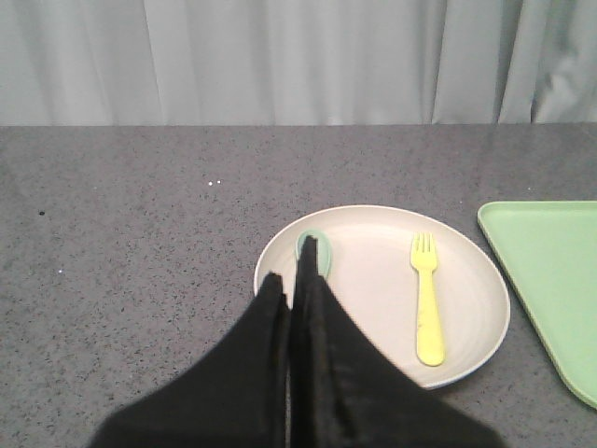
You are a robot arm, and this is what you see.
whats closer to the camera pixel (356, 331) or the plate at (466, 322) Pixel (356, 331).
